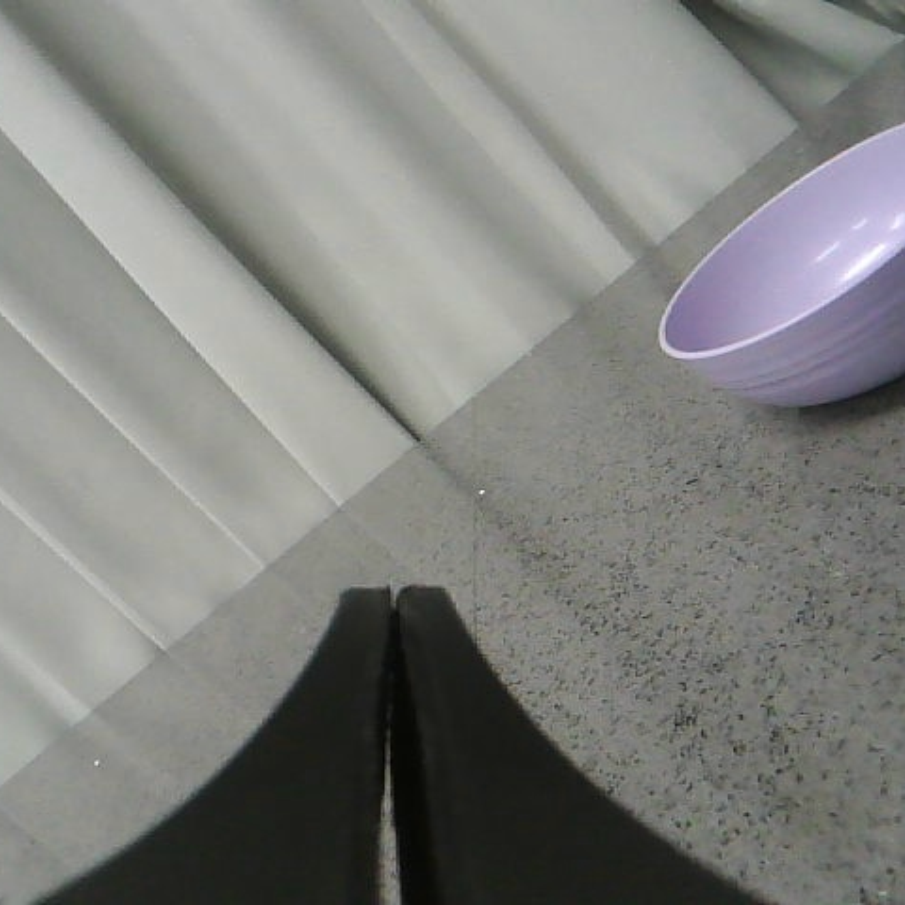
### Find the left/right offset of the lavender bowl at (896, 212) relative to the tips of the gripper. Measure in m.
0.222 m right

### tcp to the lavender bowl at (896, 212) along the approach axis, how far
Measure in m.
roughly 0.311 m

